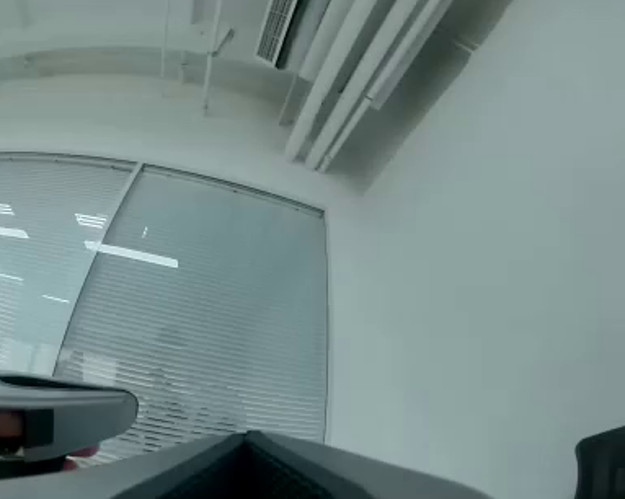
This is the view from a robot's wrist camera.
In camera coordinates, the surface at (80,220) has a depth of 31.4 in.
Measured in 3D, the distance from the surface at (72,170) to the surface at (323,243) is 55.5 in.
Looking through the camera, the surface at (72,170) is about 35.4 in away.
Measured from the camera, the surface at (323,243) is 56.3 in away.
Comparing the surface at (203,142) and the surface at (214,364), the more distant object is the surface at (203,142).
